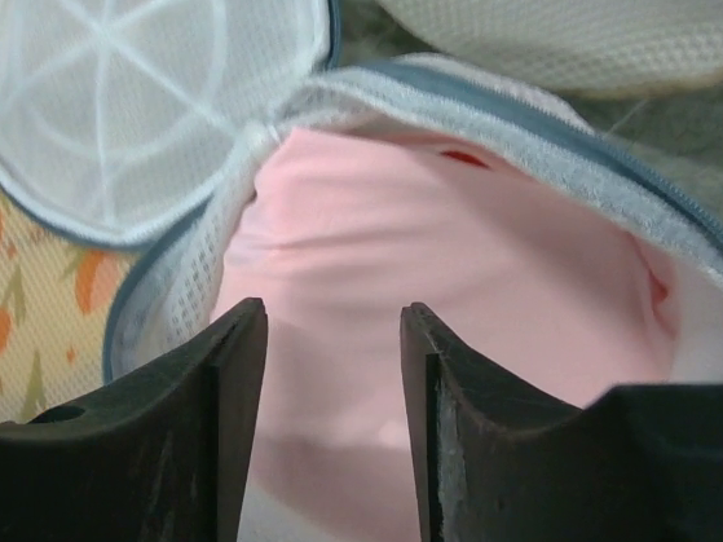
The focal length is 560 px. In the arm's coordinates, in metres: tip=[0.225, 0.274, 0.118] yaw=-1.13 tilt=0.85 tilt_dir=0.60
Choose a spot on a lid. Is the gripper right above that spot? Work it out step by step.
Lid: at (136, 40)
Spot straight below the gripper: (345, 307)
Offset right in the image ≈ -0.079 m
Offset up in the image ≈ 0.089 m
Image right, in the arm's axes = (cos(yaw), sin(yaw)) = (cos(-1.13), sin(-1.13)) = (0.427, -0.904)
Image up, in the arm's axes = (-sin(yaw), cos(yaw)) = (0.904, 0.427)
Move = offset right × image right + offset up × image up = -0.079 × (0.427, -0.904) + 0.089 × (0.904, 0.427) = (0.047, 0.109) m
Goal = tip + move = (0.225, 0.274) + (0.047, 0.109) = (0.272, 0.383) m
Distance to move = √(0.047² + 0.109²) = 0.119 m
Lined up (within 0.02 m)? 0.119 ≥ 0.02, so no
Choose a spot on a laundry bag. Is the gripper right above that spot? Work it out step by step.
Laundry bag: at (140, 167)
Spot straight below the gripper: (345, 307)
Offset right in the image ≈ -0.082 m
Offset up in the image ≈ 0.045 m
Image right, in the arm's axes = (cos(yaw), sin(yaw)) = (cos(-1.13), sin(-1.13)) = (0.427, -0.904)
Image up, in the arm's axes = (-sin(yaw), cos(yaw)) = (0.904, 0.427)
Move = offset right × image right + offset up × image up = -0.082 × (0.427, -0.904) + 0.045 × (0.904, 0.427) = (0.006, 0.093) m
Goal = tip + move = (0.225, 0.274) + (0.006, 0.093) = (0.231, 0.367) m
Distance to move = √(0.006² + 0.093²) = 0.093 m
Lined up (within 0.02 m)? 0.093 ≥ 0.02, so no
